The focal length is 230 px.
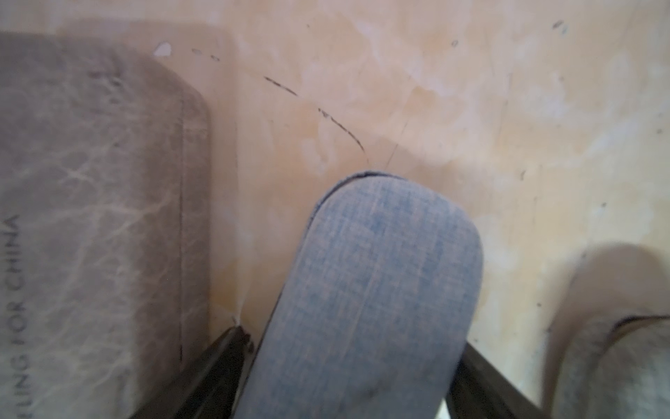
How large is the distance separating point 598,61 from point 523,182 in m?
0.05

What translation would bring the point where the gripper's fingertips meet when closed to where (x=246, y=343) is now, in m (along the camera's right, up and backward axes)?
(-0.037, -0.002, -0.001)

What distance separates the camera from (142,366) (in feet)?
0.21

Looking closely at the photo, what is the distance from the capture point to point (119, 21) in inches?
3.45

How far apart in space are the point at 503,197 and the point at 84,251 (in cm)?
13.7

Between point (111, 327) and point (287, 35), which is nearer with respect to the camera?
point (111, 327)

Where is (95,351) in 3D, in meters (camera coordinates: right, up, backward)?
(-0.064, -0.036, -0.062)

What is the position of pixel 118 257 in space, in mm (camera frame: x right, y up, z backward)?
(-56, -12, -60)

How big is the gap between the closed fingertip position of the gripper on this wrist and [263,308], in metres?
0.03

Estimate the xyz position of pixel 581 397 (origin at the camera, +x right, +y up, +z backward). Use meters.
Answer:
(0.088, -0.064, -0.084)

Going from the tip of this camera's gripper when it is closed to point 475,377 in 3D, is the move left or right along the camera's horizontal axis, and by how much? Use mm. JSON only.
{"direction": "right", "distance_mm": 40}

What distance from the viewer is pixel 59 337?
0.202ft

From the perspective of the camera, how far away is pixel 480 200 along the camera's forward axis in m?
0.09

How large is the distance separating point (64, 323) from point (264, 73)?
0.303ft

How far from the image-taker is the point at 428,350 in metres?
0.07

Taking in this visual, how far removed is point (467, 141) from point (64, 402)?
14.7cm

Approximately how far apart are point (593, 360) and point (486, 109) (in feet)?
0.30

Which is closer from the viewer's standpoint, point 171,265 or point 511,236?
point 171,265

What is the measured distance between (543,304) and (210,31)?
167mm

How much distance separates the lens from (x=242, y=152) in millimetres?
92

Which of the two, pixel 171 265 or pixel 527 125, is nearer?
pixel 171 265

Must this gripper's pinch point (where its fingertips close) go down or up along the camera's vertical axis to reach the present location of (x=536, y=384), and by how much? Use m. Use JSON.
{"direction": "down", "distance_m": 0.021}

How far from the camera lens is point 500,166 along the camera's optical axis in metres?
0.09

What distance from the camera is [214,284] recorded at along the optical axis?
3.73 inches

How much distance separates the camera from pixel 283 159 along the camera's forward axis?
92 mm
